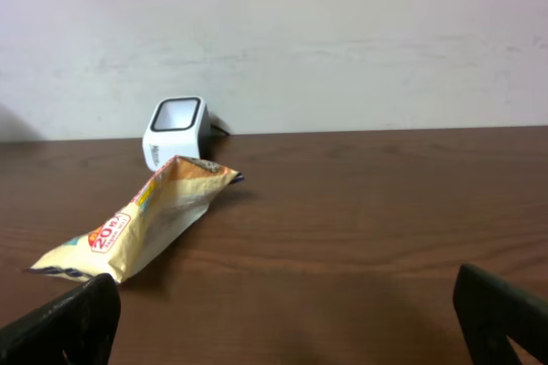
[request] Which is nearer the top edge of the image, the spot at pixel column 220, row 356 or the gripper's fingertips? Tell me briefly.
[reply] The gripper's fingertips are nearer the top of the image than the spot at pixel column 220, row 356.
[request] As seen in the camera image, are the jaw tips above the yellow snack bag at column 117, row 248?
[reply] No.
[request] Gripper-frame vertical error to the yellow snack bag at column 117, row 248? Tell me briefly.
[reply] Move 9.7 centimetres down.
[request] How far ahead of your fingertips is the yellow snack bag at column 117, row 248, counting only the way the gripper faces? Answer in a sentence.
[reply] Only counting the approach direction, the yellow snack bag is forward of the fingertip plane by 15.7 centimetres.
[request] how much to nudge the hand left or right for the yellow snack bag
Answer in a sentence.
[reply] Measured left/right from the fingertips, the yellow snack bag sits 13.9 centimetres to the left.
